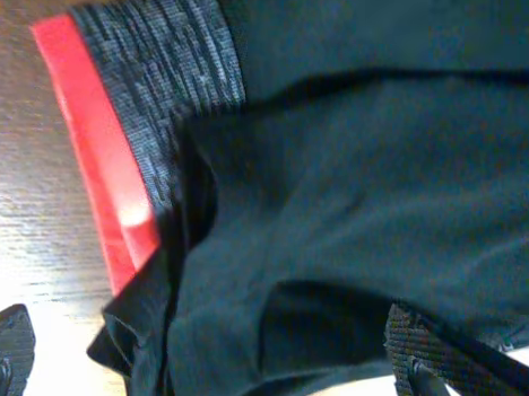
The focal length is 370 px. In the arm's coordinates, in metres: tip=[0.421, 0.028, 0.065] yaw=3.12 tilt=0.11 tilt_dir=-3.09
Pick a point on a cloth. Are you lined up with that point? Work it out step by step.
Cloth: at (388, 158)
Where the gripper would land: (192, 197)
Gap right in the image ≈ 0.078 m
Gap up in the image ≈ 0.022 m
Image right, in the arm's axes = (cos(yaw), sin(yaw)) = (cos(3.12), sin(3.12)) = (-1.000, 0.022)
Image up, in the arm's axes = (-sin(yaw), cos(yaw)) = (-0.022, -1.000)
Move = gap right × image right + gap up × image up = 0.078 × (-1.000, 0.022) + 0.022 × (-0.022, -1.000) = (-0.078, -0.020) m
Target = tip + move = (0.421, 0.028) + (-0.078, -0.020) = (0.343, 0.008) m
Distance to move = √((-0.078)² + (-0.020)²) = 0.081 m
Lined up (within 0.02 m)? 0.081 ≥ 0.02, so no
